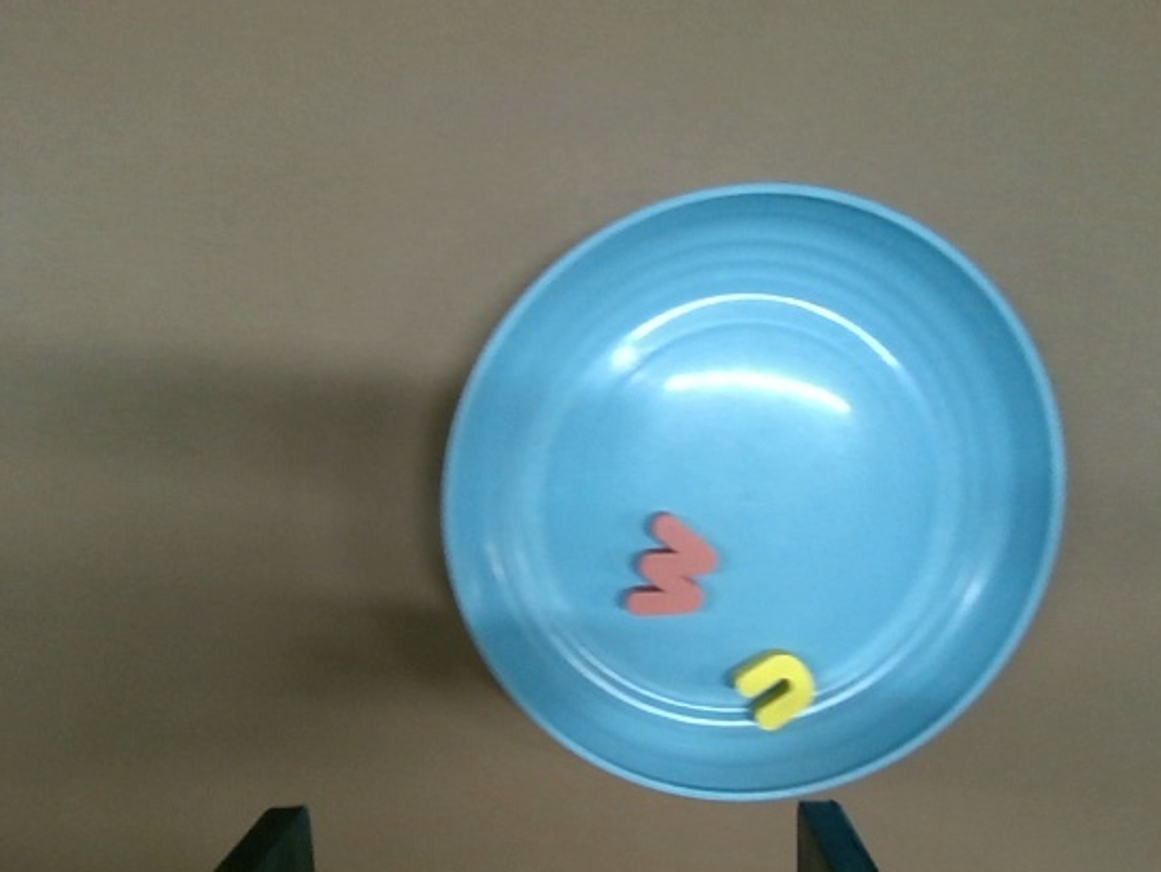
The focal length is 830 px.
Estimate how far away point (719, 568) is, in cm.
28.0
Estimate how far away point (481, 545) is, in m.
0.260
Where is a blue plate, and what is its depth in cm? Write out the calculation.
Position in the image: (755, 458)
Edge pixels: (445, 492), (1062, 492)
Size in the image = 1062 - 445 = 617 px
True size ≈ 19.3 cm
Distance = focal length · true size / size in the image = 830 · 19.3 / 617 = 26.0 cm
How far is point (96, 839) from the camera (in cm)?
29.0
